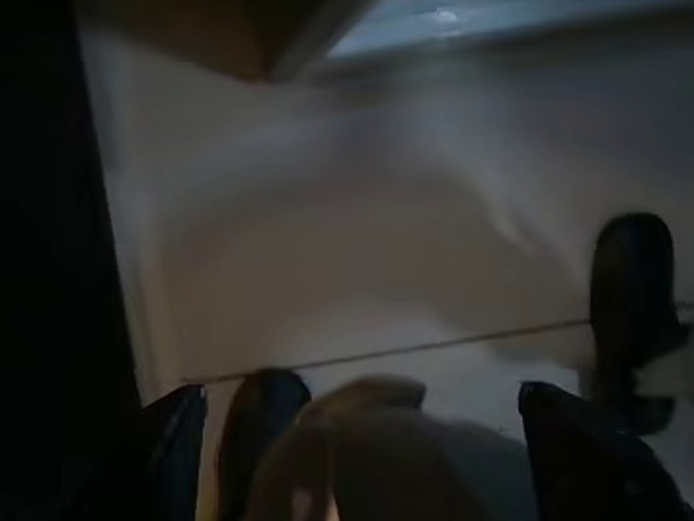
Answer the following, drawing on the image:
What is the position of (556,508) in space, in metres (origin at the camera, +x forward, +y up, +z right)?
(0.097, -0.031, 0.026)

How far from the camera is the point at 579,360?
68.4 cm

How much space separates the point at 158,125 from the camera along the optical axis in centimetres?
61.8

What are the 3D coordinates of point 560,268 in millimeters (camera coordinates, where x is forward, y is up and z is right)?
(674, -7, 178)

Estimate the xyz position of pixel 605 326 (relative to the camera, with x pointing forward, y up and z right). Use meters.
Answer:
(0.668, -0.056, 0.215)

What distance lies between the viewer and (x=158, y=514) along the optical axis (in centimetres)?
8.2

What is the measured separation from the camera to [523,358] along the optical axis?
0.674 meters

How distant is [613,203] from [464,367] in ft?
0.603

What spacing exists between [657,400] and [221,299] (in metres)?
0.364

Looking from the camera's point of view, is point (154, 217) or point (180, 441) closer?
point (180, 441)

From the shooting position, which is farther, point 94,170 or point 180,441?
point 94,170

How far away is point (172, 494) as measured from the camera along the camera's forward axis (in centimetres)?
8.9

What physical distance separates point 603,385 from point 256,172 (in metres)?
0.341

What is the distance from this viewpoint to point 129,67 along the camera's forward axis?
611mm

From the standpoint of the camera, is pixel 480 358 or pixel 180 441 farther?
pixel 480 358

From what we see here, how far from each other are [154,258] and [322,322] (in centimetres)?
14.3

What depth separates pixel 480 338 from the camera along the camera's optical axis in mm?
667

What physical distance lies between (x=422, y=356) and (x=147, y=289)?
23.0 cm

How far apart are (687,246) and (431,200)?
0.747 ft

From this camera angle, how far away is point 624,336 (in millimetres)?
658

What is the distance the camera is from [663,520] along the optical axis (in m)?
0.079
